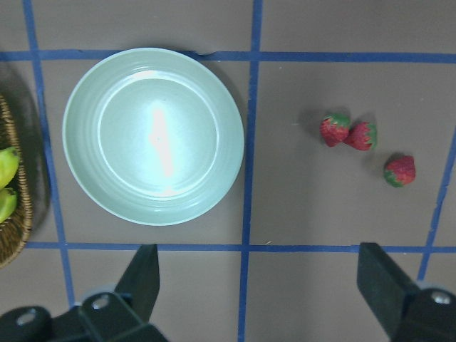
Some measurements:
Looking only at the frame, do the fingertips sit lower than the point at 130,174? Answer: yes
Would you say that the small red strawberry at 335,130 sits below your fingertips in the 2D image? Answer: no
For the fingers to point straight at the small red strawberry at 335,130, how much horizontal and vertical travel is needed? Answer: 3.6 inches to the right, 1.5 inches up
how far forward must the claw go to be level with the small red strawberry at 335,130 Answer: 8.3 inches
